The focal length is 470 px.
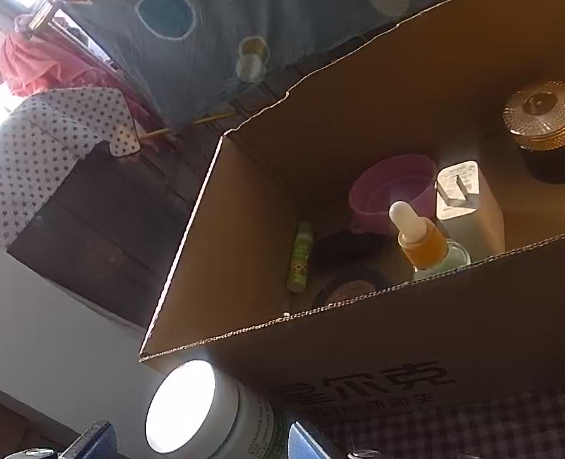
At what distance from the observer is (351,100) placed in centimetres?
32.7

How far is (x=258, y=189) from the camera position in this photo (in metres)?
0.369

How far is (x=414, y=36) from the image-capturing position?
0.924ft

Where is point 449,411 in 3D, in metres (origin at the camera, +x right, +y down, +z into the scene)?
(0.087, 0.087, 0.216)

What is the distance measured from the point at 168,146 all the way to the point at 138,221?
66.7cm

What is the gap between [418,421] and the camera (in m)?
0.224

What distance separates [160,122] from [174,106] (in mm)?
107

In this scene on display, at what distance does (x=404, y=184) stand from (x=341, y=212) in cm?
6.5

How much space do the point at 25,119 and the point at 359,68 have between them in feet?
3.430

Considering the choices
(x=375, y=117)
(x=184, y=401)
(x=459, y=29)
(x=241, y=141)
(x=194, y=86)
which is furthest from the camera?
(x=194, y=86)

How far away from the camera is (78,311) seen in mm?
957

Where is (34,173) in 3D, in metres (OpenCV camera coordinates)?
(-0.586, -0.155, 1.028)

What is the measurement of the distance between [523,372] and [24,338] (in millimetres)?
909

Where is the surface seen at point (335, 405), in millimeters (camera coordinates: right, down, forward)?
(30, 92, 239)

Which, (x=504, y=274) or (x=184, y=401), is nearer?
(x=504, y=274)

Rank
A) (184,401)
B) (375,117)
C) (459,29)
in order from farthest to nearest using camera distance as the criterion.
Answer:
(375,117)
(459,29)
(184,401)

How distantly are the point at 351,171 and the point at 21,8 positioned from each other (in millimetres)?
2006

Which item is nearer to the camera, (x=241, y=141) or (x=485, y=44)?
(x=485, y=44)

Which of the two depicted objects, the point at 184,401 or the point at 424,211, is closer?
the point at 184,401

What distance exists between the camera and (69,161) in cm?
110.7

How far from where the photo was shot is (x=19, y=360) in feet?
2.626

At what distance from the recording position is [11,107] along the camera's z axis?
162.7 centimetres

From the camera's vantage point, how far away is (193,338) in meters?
0.266
